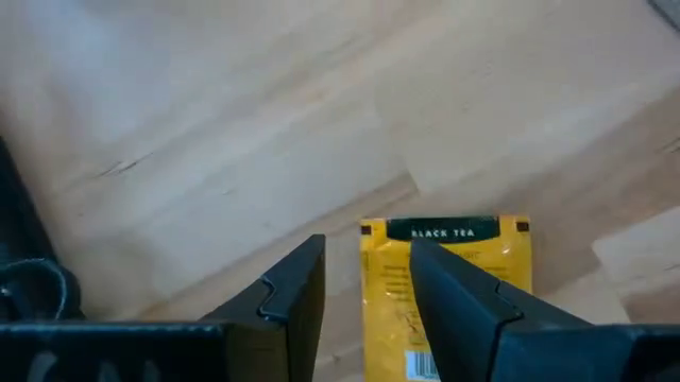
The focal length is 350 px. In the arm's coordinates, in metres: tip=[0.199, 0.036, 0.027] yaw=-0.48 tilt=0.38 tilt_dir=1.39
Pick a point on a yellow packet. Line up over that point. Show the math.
Yellow packet: pixel (490, 239)
Going straight down, the gripper lands at: (376, 244)
Error right in the picture ≈ 0.043 m
Error up in the picture ≈ 0.002 m
Picture right, in the arm's axes = (cos(yaw), sin(yaw)) = (cos(-0.48), sin(-0.48)) = (0.887, -0.462)
Picture up, in the arm's axes = (-sin(yaw), cos(yaw)) = (0.462, 0.887)
Move = error right × picture right + error up × picture up = 0.043 × (0.887, -0.462) + 0.002 × (0.462, 0.887) = (0.039, -0.018) m
Target = tip + move = (0.199, 0.036) + (0.039, -0.018) = (0.238, 0.018) m
Length of the move = √(0.039² + (-0.018)²) = 0.043 m
Lined up before the move (within 0.02 m)? 0.043 ≥ 0.02, so no
